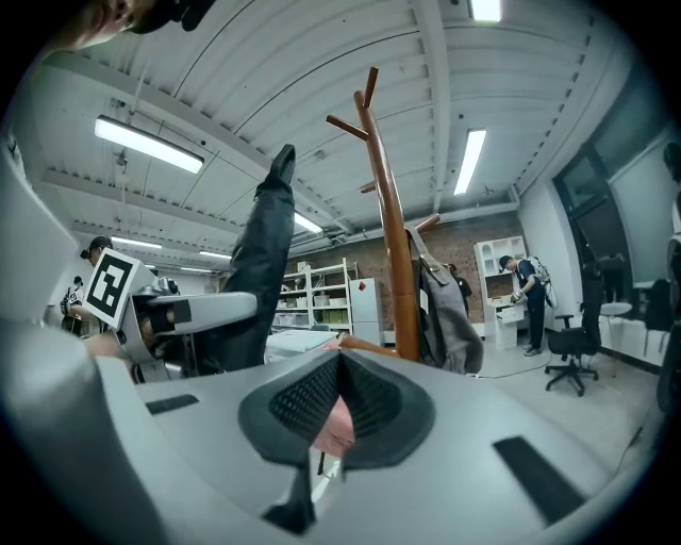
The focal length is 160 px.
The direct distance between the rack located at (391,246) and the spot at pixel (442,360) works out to 152 mm.
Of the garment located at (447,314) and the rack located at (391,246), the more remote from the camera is the rack.
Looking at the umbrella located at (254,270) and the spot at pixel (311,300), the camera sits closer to the umbrella located at (254,270).
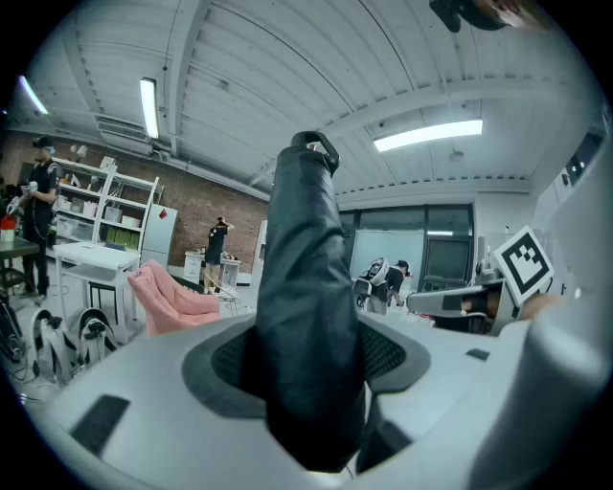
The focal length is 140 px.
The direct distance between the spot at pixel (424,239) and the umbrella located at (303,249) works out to 3356 mm.
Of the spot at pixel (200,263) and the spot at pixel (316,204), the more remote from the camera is the spot at pixel (200,263).
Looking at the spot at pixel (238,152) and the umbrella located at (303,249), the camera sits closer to the umbrella located at (303,249).
